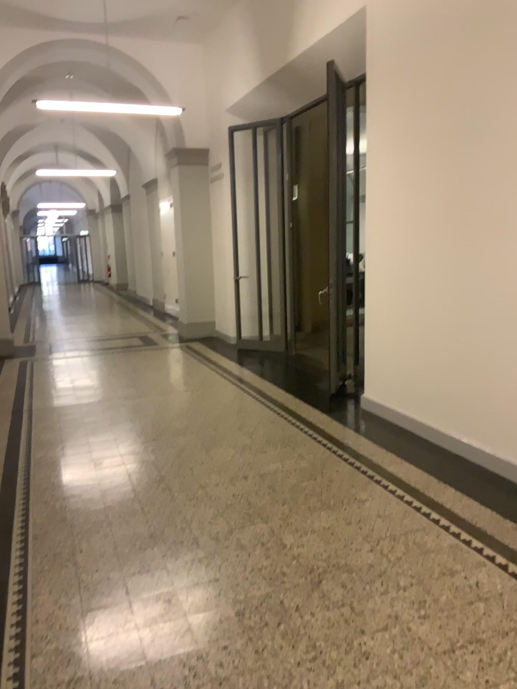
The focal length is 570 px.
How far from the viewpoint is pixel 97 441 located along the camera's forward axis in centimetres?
442

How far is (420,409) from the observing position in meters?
4.45

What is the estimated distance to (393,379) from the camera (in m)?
4.82

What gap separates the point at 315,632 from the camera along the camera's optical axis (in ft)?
7.36

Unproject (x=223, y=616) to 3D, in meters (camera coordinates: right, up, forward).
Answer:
(-0.14, -1.15, 2.35)

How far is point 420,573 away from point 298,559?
560 millimetres

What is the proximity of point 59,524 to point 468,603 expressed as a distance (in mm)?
2123

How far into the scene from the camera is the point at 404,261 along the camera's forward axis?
14.8 ft

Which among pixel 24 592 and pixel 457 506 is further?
pixel 457 506

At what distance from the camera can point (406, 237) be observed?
4441mm

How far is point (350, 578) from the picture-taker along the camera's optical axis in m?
2.59

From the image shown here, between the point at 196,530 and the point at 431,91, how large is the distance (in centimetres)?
329

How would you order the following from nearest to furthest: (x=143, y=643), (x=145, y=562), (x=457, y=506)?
(x=143, y=643) < (x=145, y=562) < (x=457, y=506)

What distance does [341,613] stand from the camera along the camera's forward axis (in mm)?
2348

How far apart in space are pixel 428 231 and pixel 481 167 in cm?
67

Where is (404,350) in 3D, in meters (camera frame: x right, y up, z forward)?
(1.18, -0.10, 4.61)

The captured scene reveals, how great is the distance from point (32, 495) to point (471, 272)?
124 inches

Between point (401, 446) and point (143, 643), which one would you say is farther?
point (401, 446)

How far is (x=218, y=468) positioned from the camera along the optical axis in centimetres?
387

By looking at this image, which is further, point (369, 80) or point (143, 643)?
point (369, 80)

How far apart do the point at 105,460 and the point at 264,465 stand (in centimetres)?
113

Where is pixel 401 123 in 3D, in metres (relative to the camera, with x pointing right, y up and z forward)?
(1.10, 1.63, 4.36)

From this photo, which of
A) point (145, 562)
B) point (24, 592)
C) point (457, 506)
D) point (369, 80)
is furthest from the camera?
point (369, 80)
